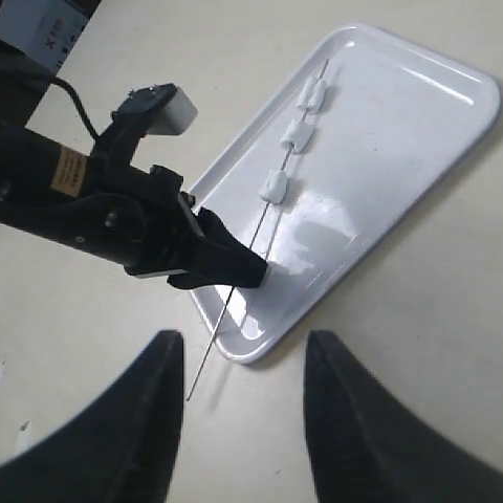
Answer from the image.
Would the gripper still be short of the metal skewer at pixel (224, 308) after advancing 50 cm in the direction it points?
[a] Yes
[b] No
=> b
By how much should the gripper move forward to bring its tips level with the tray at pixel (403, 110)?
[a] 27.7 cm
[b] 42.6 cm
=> a
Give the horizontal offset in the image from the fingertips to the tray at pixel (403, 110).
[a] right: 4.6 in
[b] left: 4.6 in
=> a
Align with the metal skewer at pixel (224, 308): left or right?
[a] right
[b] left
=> b
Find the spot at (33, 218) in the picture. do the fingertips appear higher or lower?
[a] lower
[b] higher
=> a
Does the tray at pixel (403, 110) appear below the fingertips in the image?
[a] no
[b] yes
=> a
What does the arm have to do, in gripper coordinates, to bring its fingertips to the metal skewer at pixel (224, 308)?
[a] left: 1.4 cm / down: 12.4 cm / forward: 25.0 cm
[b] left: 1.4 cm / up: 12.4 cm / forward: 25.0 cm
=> a
